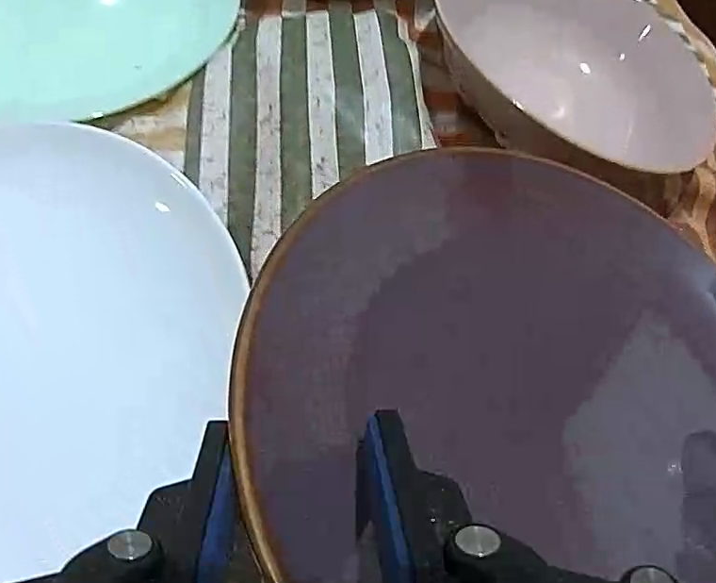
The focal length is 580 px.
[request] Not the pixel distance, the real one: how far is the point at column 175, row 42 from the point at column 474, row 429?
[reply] about 0.234 meters
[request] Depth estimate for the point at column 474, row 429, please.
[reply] about 0.135 meters
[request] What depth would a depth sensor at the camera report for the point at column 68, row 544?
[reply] about 0.150 meters
